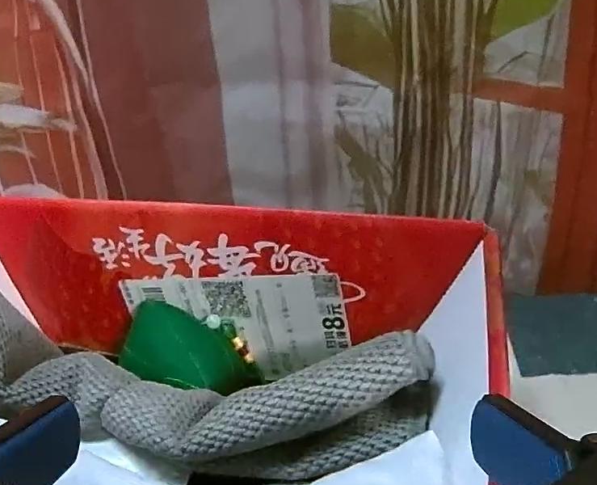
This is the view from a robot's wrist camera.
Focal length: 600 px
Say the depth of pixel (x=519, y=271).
The depth is 52.6 centimetres.
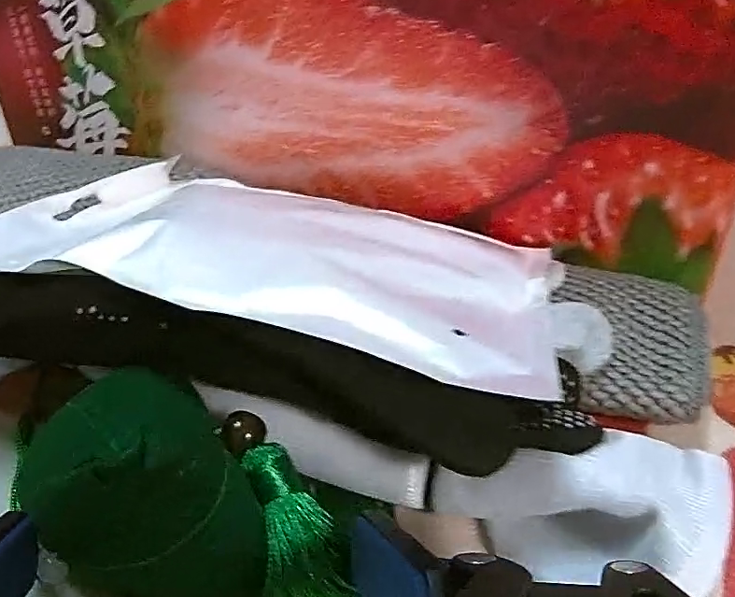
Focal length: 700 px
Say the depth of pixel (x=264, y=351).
The depth is 15.6 centimetres.
